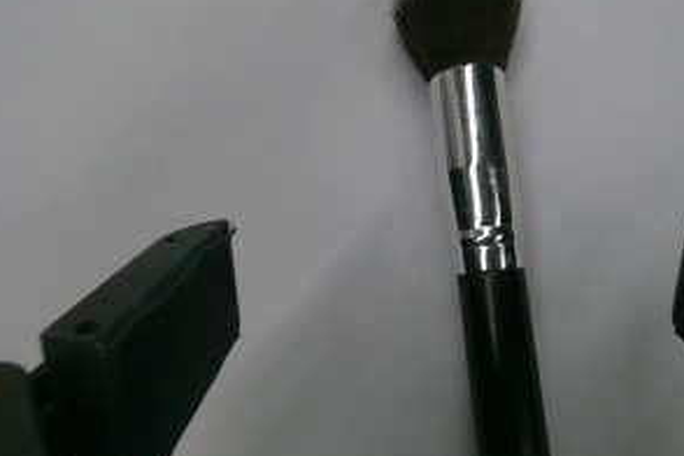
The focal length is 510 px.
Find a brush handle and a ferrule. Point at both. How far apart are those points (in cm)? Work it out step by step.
Brush handle: pixel (506, 396), depth: about 11.2 cm
Ferrule: pixel (468, 84), depth: about 12.4 cm
Offset in the image plane: about 7.2 cm
Depth offset = 12.4 - 11.2 = 1.2 cm
Straight-line distance = sqrt(offset in the image plane^2 + depth offset^2) = sqrt(7.2^2 + 1.2^2) = 7.3 cm
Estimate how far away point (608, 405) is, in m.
0.123
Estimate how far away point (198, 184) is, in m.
0.148
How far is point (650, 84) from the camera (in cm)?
13.8
